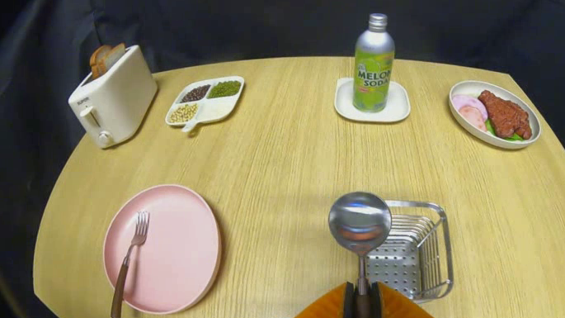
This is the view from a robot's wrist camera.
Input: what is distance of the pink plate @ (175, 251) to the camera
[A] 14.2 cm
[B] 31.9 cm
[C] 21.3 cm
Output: B
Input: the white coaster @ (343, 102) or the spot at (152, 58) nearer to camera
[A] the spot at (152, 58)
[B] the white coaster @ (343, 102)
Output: B
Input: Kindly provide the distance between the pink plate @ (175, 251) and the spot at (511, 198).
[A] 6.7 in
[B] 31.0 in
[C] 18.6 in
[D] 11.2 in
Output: C
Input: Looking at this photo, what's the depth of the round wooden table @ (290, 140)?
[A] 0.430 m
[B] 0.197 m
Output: A
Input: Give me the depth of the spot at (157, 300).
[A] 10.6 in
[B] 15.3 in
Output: A
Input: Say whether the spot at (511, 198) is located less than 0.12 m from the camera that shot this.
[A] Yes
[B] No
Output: B
